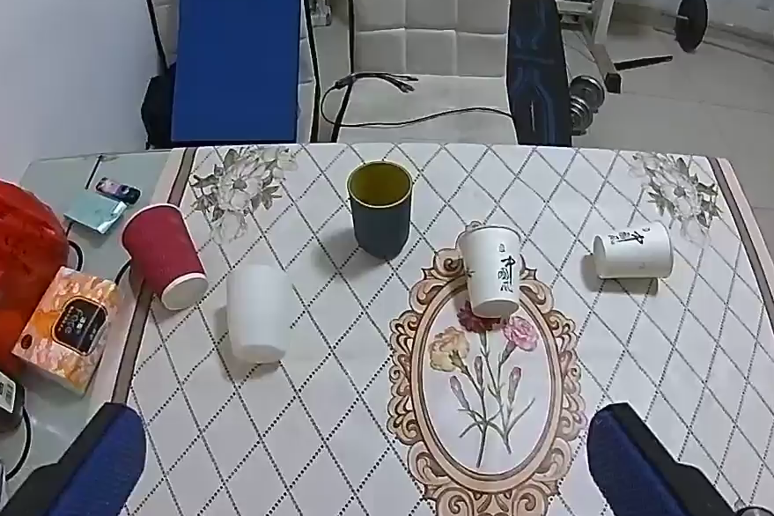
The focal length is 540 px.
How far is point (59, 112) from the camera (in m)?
0.887
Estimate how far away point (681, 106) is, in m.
1.896
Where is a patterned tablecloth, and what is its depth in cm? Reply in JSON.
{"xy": [325, 443], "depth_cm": 52.6}
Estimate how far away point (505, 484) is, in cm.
48.8
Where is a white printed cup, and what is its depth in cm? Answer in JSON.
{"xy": [492, 269], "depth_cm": 57.0}
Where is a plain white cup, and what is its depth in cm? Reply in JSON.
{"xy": [256, 313], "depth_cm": 55.3}
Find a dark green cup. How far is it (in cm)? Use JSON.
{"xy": [379, 210], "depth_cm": 57.4}
